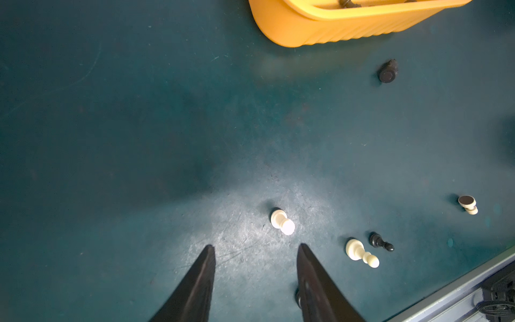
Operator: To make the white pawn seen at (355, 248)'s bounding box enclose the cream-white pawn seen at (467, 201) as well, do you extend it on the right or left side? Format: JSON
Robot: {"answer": "right"}
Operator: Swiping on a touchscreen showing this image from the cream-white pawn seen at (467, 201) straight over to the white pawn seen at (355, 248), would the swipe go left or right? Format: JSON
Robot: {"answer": "left"}
